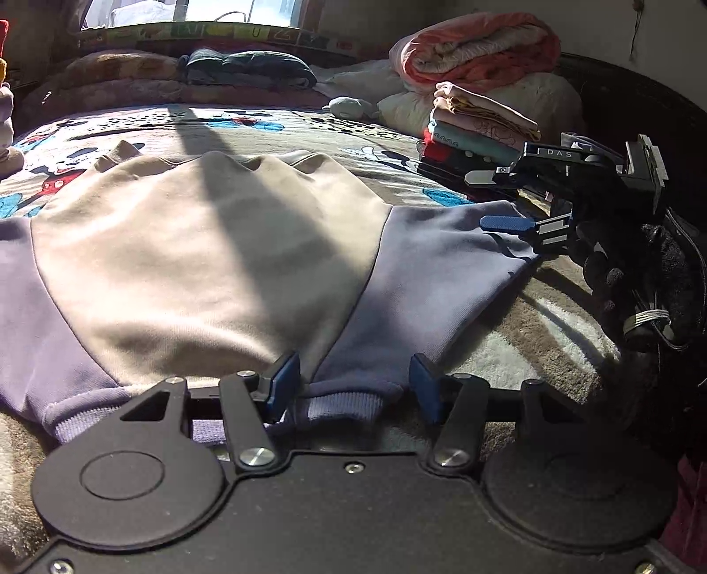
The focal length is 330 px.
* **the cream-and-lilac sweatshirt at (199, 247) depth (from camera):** 20.6 cm
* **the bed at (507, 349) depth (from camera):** 20.1 cm
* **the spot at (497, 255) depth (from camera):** 29.2 cm
